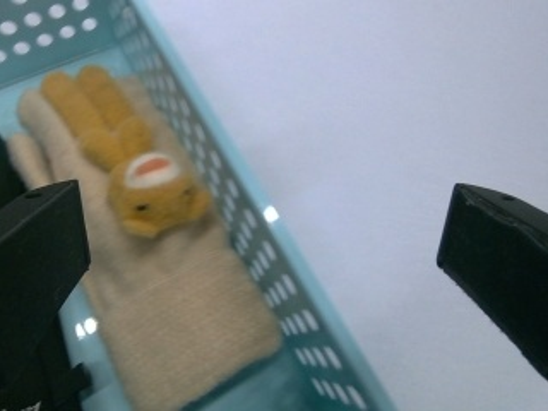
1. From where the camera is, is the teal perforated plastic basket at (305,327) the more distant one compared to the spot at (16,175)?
No
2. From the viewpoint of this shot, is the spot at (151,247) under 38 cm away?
Yes
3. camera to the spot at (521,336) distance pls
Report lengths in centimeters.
8 cm
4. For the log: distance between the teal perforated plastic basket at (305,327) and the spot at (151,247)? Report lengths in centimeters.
8 cm
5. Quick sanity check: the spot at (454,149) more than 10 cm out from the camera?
Yes
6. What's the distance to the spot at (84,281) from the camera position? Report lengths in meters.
0.17 m
